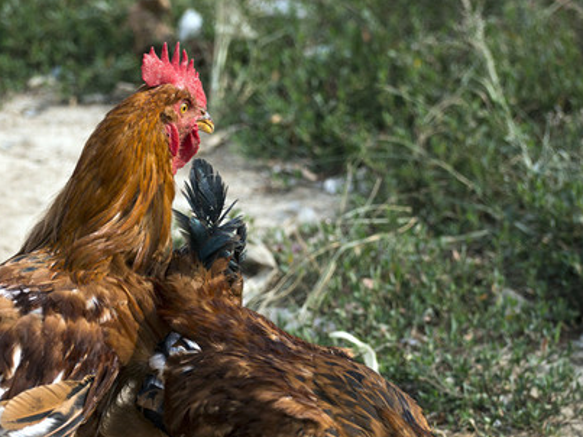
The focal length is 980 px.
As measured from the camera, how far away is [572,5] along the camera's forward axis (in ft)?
20.8

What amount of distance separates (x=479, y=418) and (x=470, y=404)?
0.07 m

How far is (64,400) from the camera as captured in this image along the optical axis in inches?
114

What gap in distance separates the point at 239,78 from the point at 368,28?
3.28 ft

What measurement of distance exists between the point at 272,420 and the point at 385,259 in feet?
7.69

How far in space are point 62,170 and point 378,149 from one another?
1976 millimetres

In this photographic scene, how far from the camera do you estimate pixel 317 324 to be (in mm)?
4787

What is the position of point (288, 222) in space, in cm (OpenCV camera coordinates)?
(-2, 2, 563)

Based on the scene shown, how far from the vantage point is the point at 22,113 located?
680 centimetres

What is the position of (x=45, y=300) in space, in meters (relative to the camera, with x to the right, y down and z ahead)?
(-0.77, 0.26, 3.05)

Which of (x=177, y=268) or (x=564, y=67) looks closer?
(x=177, y=268)

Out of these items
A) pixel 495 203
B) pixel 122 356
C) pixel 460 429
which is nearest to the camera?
pixel 122 356

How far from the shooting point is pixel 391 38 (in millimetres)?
6744

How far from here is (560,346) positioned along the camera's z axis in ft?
15.5

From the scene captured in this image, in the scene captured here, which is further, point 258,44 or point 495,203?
point 258,44

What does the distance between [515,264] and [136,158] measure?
245 cm

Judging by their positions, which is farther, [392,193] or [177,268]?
[392,193]

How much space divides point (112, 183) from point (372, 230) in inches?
94.4

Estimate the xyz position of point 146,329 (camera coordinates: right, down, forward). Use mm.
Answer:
(-489, 374, 3288)

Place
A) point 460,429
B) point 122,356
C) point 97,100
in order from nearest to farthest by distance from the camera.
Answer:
point 122,356 < point 460,429 < point 97,100

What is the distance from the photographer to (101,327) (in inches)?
122

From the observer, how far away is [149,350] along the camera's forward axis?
10.6ft

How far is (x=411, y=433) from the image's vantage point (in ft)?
9.80
